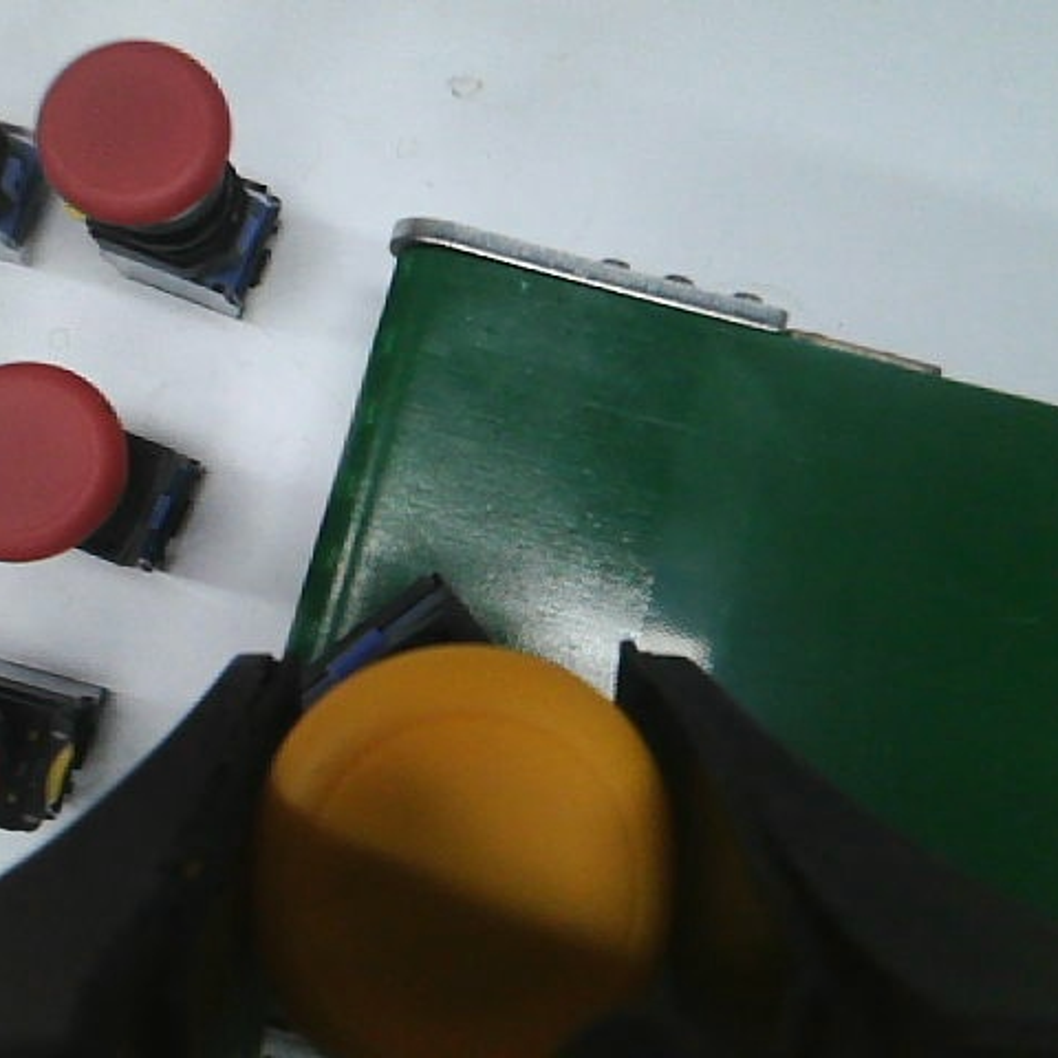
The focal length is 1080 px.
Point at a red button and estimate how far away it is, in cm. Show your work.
Pixel: (135, 120)
Edges: (38, 134), (230, 134)
Span in pixels = 230 - 38 = 192 px
Physical span ≈ 3.7 cm
Depth = focal length * physical span / span in pixels = 1080 * 3.7 / 192 = 20.8 cm
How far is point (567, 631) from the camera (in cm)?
20.8
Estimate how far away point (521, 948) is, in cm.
9.5
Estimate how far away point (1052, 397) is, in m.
0.29
